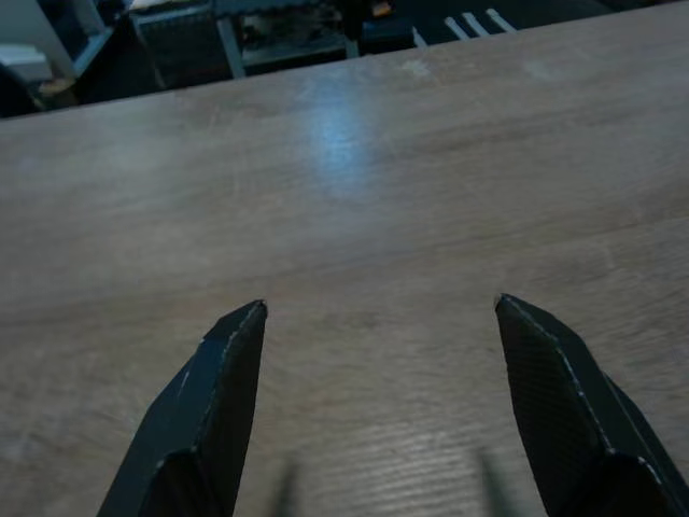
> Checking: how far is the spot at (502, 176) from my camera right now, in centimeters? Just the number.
25.1
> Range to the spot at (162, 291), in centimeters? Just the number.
21.9
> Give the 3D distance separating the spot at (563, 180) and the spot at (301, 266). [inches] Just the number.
6.0
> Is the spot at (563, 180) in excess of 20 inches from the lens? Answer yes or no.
No.
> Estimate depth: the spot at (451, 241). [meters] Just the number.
0.220
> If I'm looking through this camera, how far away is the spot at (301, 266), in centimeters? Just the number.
21.9
